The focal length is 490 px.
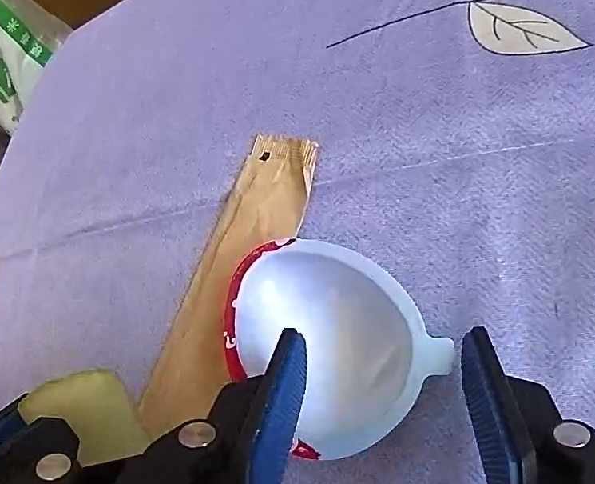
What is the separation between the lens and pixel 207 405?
167 millimetres

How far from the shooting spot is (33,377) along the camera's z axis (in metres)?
0.23

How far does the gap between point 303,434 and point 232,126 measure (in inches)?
5.54

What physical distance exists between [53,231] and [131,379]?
0.12m

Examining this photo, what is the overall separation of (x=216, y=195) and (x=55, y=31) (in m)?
0.88

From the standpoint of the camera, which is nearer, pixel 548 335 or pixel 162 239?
pixel 548 335

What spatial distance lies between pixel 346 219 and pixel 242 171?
5.2cm

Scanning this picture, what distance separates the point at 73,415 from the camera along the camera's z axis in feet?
0.42

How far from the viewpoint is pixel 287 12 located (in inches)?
9.01

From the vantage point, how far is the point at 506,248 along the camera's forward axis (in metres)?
0.14

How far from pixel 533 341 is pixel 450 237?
0.138 feet

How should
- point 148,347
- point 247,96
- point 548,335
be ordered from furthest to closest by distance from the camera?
point 247,96 > point 148,347 > point 548,335

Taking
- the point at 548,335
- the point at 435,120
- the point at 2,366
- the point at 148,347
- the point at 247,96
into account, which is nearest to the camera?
the point at 548,335

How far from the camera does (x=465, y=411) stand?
0.13 metres

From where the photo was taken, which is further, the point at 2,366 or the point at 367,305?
the point at 2,366

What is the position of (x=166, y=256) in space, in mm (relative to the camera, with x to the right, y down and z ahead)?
(-57, 6, 206)

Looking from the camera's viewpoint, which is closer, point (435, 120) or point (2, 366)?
point (435, 120)

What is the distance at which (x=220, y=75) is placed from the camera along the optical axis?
9.22 inches

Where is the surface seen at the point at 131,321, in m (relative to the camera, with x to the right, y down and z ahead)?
(-0.073, 0.034, 0.204)

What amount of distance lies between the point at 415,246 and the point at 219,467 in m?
0.10

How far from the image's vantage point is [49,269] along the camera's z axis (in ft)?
0.83

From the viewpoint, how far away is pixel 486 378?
9.1 cm

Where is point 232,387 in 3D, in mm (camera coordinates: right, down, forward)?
(-14, 30, 100)
